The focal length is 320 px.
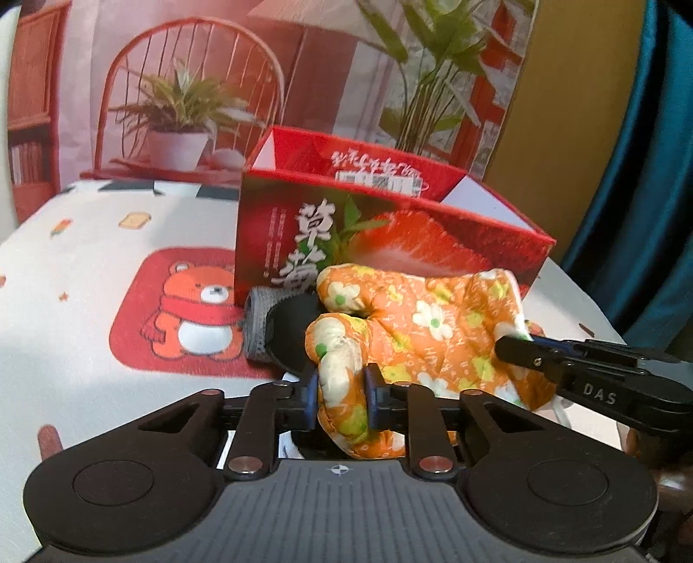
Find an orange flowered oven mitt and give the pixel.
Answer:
[433,321]

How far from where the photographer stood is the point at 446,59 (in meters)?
0.52

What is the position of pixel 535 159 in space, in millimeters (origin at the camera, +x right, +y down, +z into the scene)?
(461, -312, 627)

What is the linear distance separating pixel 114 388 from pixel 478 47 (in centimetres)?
81.6

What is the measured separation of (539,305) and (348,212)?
34.8cm

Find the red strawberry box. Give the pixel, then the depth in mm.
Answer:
(390, 234), 251 mm

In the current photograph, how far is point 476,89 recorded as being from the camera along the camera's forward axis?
0.57 metres

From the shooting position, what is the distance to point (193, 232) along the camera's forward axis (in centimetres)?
36.2

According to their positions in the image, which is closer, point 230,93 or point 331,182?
point 331,182

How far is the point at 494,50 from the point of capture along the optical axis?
1.661ft

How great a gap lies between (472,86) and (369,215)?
0.57 m

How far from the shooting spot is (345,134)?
2.014ft

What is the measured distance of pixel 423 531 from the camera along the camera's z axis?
0.04 meters

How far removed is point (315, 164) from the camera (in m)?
0.41

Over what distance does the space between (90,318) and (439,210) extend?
309mm

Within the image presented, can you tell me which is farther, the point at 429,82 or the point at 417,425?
the point at 429,82

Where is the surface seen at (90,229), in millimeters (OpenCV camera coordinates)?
(-324, -77, 315)

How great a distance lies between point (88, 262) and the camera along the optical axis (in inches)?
10.50

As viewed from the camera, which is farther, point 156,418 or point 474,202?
point 474,202
